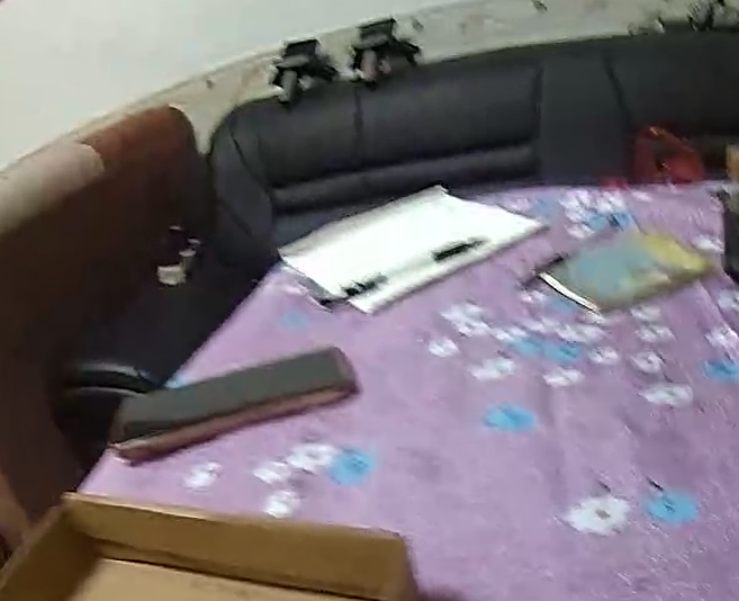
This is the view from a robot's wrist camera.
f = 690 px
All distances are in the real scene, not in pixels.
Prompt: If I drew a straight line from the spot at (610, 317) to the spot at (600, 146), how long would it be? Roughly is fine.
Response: ~102 cm

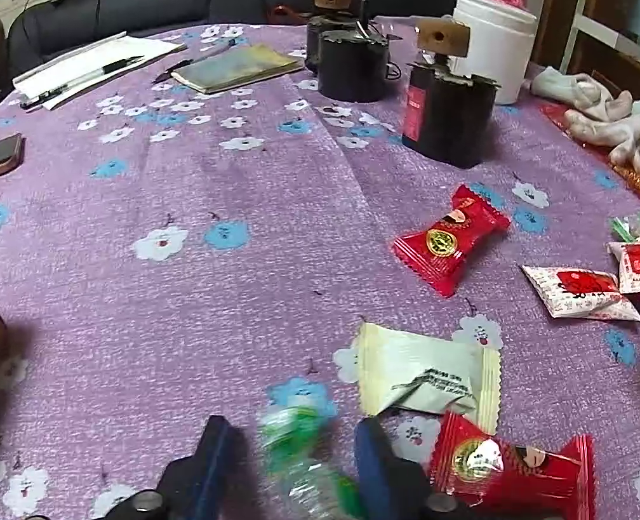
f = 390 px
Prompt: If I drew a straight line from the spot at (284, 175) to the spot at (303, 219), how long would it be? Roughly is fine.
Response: ~4 cm

